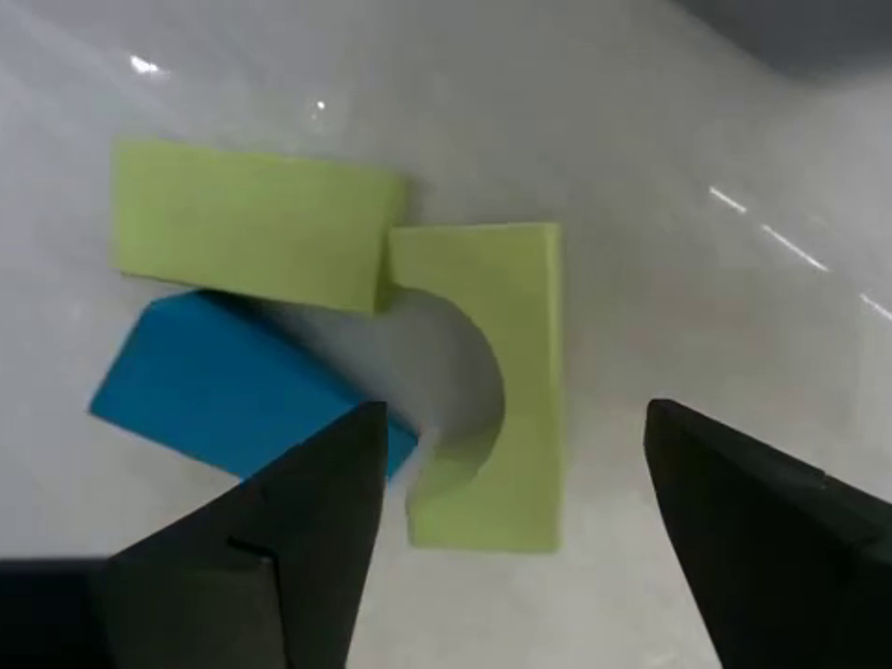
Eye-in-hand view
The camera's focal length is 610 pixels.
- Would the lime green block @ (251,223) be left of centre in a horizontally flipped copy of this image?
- No
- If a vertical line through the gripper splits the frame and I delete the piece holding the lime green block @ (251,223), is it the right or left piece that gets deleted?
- Left
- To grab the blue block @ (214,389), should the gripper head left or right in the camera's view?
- Left
